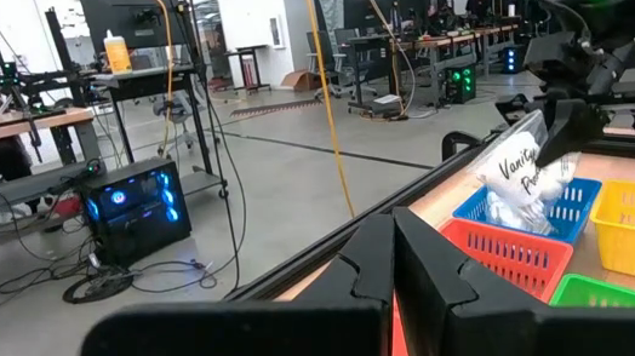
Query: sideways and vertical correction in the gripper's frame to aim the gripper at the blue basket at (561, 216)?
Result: 23.9 centimeters right, then 17.5 centimeters down
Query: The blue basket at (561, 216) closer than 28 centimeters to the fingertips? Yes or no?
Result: No
